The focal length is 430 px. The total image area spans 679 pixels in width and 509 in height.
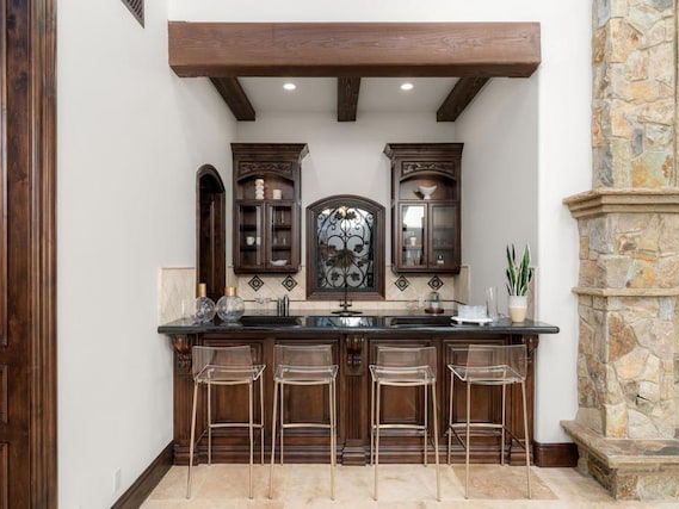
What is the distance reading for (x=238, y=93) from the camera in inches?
178

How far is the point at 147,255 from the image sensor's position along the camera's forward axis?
2.84 m

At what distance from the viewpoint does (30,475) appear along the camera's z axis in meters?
1.81

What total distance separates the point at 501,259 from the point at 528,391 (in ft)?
4.03

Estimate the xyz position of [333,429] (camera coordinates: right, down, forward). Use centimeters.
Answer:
(-4, 117, 285)

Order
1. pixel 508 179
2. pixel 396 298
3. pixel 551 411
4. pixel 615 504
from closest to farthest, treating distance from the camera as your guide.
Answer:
pixel 615 504 < pixel 551 411 < pixel 508 179 < pixel 396 298

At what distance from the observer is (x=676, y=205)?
282 centimetres

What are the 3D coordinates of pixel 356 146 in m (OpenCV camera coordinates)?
(0.22, -1.39, 5.46)

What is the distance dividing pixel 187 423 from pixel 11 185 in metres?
2.13

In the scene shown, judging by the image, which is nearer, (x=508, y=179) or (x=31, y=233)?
(x=31, y=233)

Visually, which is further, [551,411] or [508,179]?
[508,179]

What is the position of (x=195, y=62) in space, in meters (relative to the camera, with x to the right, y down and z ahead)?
(-1.09, -1.45, 3.22)

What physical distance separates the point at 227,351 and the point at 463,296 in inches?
125

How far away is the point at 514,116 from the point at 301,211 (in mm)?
2755

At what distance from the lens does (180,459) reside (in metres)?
3.20

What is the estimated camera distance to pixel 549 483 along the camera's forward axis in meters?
2.93

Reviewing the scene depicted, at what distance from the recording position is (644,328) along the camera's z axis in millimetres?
2856

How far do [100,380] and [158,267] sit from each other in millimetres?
970

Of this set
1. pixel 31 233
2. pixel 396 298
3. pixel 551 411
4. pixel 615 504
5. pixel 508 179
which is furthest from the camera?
pixel 396 298

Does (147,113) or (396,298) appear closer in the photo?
(147,113)

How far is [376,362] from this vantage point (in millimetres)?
2951

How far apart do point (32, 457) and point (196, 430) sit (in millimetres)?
1531

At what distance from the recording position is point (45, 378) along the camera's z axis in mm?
1828
